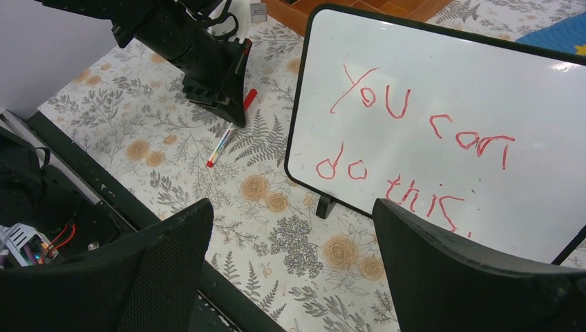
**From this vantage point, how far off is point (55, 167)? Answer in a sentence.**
It's roughly 48.1 centimeters from the lens.

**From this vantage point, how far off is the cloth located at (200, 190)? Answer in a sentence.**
It's roughly 43.2 centimeters from the lens.

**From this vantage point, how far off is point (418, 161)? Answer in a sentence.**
It's roughly 30.1 centimeters from the lens.

